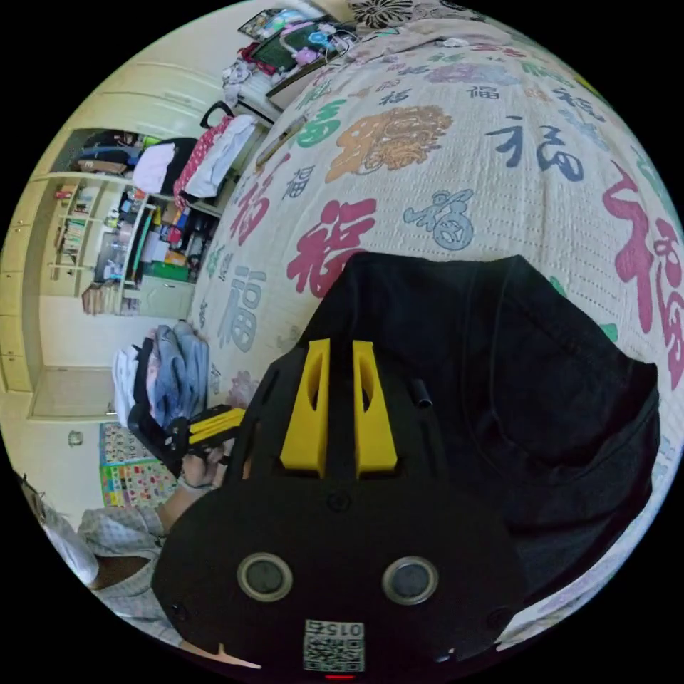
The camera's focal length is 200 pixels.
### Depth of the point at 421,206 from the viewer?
124 millimeters

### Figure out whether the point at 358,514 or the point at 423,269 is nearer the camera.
The point at 358,514

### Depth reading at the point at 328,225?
177 millimeters

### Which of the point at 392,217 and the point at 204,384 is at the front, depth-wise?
The point at 392,217

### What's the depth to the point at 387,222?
140 millimeters

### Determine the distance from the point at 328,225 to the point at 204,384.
369 millimeters

